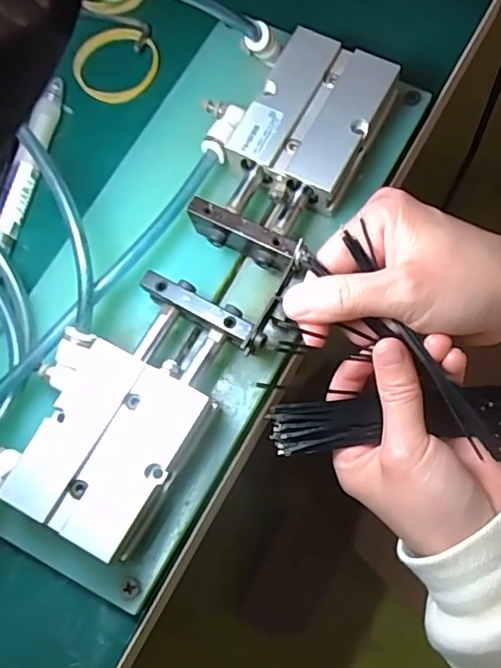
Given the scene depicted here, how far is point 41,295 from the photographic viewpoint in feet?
0.867

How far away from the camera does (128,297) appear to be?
0.265 meters

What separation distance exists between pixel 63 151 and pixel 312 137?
0.134m

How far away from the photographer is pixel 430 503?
0.675ft

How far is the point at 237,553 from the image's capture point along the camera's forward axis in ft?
3.308

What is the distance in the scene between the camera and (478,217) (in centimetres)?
102.1

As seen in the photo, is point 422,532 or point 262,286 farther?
point 262,286

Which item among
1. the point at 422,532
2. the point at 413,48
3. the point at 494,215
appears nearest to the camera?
the point at 422,532

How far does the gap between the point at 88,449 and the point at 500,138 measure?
4.951 ft

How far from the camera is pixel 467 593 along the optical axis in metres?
0.198

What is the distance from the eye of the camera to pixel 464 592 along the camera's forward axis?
0.655 feet

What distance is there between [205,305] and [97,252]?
6.4cm

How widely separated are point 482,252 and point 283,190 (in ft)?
0.317

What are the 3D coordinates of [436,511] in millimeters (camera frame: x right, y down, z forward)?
(77, 74, 205)

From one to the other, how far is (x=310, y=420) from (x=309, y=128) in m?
0.135

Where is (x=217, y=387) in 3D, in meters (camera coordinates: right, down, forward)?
(-0.013, 0.025, 0.242)

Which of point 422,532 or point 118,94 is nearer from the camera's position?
point 422,532

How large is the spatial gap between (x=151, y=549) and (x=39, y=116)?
22.4 centimetres

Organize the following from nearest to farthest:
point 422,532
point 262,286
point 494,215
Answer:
point 422,532
point 262,286
point 494,215

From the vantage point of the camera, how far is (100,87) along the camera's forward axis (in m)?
0.319

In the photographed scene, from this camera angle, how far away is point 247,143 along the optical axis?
25.5 cm

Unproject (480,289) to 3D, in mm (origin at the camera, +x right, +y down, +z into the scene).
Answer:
(94, -17, 207)
